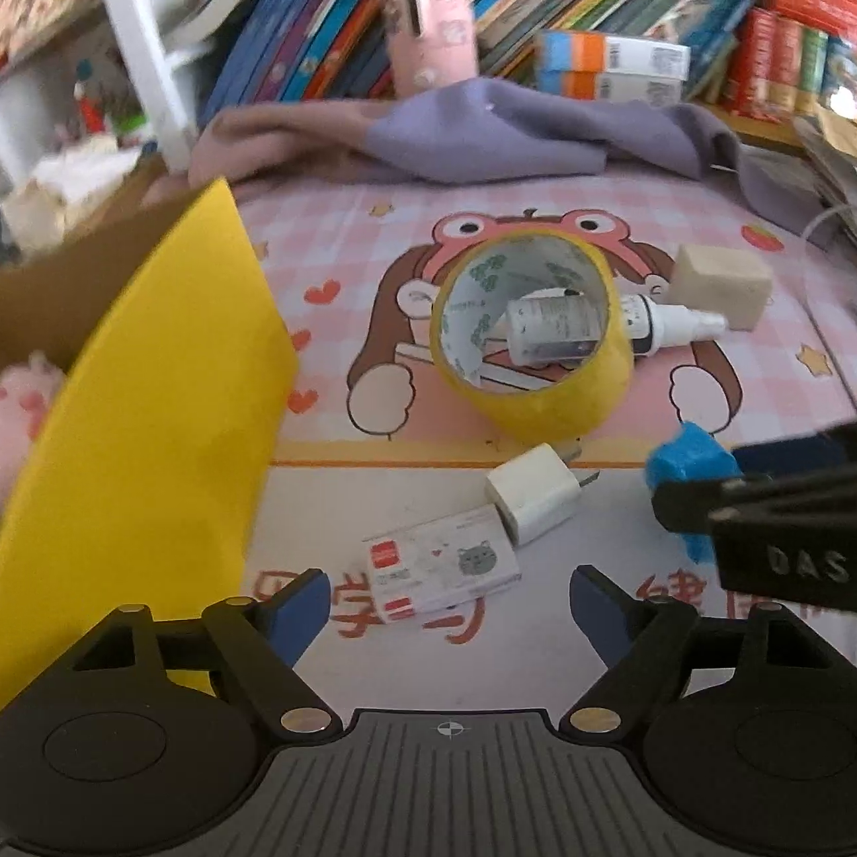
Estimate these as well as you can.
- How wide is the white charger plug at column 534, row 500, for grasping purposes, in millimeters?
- 31 mm, roughly.
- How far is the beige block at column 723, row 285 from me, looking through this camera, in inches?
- 8.8 in, roughly.
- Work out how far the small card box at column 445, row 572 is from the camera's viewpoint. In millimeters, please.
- I'd say 173 mm.
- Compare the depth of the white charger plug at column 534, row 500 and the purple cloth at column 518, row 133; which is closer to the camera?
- The white charger plug, by the look of it.
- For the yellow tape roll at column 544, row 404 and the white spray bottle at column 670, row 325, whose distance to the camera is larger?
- The white spray bottle.
